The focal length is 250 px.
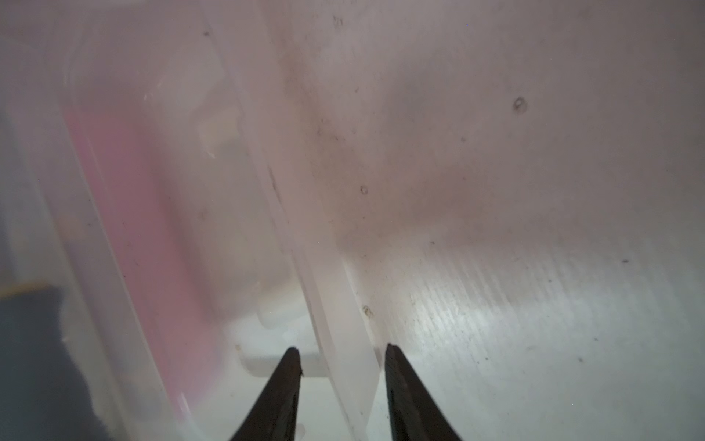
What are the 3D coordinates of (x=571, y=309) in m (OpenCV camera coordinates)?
(0.101, 0.036, 0.106)

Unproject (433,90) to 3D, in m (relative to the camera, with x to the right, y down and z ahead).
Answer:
(0.044, -0.056, 0.115)

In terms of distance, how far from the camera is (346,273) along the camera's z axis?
153mm

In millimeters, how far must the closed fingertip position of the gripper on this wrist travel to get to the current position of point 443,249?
72

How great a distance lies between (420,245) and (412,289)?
0.080ft

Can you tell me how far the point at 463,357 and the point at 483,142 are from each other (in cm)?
10.3

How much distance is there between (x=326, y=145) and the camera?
14.3cm

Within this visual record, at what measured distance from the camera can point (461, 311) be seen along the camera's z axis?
12.7 cm

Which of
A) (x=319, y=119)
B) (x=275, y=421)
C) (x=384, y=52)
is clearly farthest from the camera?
(x=319, y=119)

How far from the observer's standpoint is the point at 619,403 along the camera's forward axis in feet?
0.34

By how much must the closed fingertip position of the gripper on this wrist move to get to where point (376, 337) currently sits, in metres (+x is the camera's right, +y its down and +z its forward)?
(0.024, 0.018, 0.059)

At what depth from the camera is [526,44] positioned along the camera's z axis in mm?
98

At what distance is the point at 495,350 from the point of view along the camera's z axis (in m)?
0.12

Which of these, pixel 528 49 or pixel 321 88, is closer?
pixel 528 49

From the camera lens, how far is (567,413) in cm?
11.4

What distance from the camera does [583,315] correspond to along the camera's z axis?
10.5 cm

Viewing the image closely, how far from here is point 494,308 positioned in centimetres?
12.0

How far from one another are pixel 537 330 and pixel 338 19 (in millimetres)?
172

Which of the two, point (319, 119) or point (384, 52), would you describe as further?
point (319, 119)

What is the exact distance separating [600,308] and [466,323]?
52 millimetres

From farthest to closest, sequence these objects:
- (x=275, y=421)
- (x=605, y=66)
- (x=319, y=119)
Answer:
1. (x=319, y=119)
2. (x=605, y=66)
3. (x=275, y=421)

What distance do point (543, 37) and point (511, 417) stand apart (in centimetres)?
16.3

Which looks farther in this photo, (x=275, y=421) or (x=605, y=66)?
(x=605, y=66)

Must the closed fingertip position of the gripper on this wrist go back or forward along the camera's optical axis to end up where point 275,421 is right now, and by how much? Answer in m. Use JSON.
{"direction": "back", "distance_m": 0.033}

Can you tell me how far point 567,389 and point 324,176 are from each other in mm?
153

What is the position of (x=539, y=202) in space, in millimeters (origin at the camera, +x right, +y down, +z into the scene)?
(86, -7, 105)

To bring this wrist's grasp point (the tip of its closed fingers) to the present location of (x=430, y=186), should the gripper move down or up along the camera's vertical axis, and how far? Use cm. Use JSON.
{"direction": "up", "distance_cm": 6.6}
